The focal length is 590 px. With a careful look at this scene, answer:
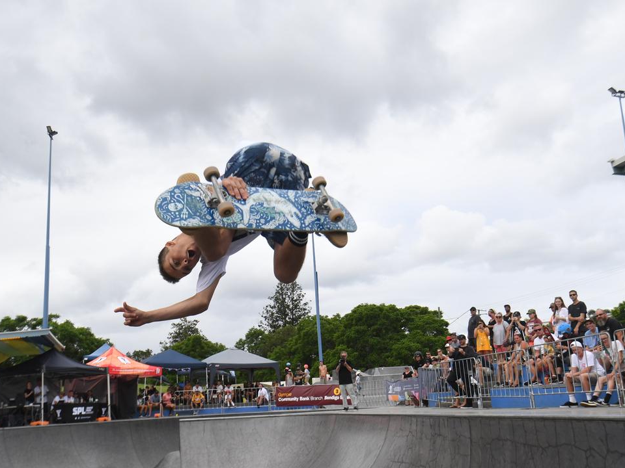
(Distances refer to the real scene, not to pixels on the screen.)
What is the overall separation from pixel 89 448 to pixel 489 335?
8.39m

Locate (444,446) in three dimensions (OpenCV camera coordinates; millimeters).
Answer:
(1586, 2549, 7185)

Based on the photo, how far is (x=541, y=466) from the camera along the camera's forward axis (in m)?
5.24

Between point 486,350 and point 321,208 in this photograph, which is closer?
point 321,208

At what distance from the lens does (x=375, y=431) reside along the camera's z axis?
32.2ft

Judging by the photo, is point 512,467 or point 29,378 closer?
point 512,467

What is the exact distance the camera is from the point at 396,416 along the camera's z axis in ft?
29.7

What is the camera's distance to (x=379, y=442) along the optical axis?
30.9 feet

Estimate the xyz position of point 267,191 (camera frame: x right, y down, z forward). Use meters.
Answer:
(-0.52, -0.50, 6.91)

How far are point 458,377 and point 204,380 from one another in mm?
43011

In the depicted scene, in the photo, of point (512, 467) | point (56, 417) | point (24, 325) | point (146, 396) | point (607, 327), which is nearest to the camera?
point (512, 467)

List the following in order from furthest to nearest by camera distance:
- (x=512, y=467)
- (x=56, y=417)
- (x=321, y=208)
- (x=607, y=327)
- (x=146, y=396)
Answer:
1. (x=146, y=396)
2. (x=56, y=417)
3. (x=607, y=327)
4. (x=321, y=208)
5. (x=512, y=467)

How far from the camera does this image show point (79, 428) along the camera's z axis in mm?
11768

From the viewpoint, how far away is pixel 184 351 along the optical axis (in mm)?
66151

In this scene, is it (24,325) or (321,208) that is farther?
(24,325)

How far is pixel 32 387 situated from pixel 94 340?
3682 cm

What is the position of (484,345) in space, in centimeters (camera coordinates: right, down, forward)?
(346, 225, 1211)

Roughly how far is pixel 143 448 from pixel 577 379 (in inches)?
333

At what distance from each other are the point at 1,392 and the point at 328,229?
14.9 metres

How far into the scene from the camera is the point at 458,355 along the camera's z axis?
11475mm

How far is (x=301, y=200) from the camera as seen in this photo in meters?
7.03

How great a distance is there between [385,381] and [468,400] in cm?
982

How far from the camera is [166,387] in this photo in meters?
67.5
